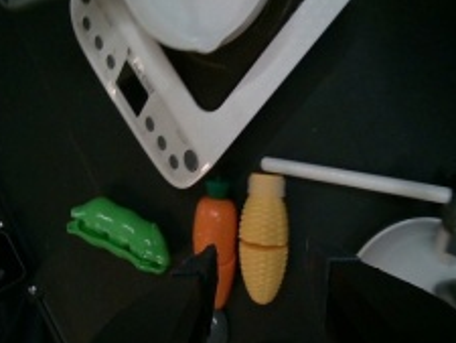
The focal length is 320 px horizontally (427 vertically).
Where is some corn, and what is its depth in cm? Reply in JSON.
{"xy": [264, 240], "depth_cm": 25.2}
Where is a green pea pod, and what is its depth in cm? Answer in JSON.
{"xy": [118, 234], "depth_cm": 29.1}
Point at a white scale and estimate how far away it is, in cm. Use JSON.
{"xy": [199, 92], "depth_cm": 26.7}
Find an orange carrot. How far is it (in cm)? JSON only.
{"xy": [215, 224], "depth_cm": 25.9}
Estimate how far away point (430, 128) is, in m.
0.235
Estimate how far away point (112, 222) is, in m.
0.292
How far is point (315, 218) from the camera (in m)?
0.266
